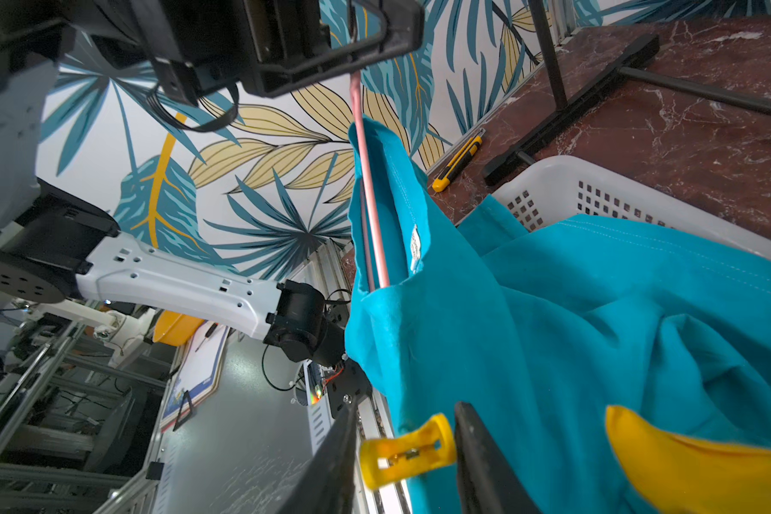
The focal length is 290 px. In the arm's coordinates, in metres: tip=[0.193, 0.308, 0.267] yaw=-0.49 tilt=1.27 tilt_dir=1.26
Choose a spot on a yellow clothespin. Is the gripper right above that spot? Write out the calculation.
Yellow clothespin: pixel (407, 449)
Spot straight below the gripper: (415, 423)
Offset right in the image: about -0.003 m
Offset up in the image: about -0.007 m
Image right, in the arm's axes = (cos(yaw), sin(yaw)) = (cos(-0.49), sin(-0.49)) = (0.882, -0.471)
Image up, in the arm's axes = (-sin(yaw), cos(yaw)) = (0.471, 0.882)
Move = offset right * image right + offset up * image up = -0.003 * (0.882, -0.471) + (-0.007) * (0.471, 0.882) = (-0.006, -0.005) m
Goal = tip + move = (0.193, 0.308) + (-0.006, -0.005) = (0.187, 0.303) m
Distance to move = sqrt((-0.006)^2 + (-0.005)^2) = 0.008 m
Lined up (within 0.02 m)? 0.008 < 0.02, so yes
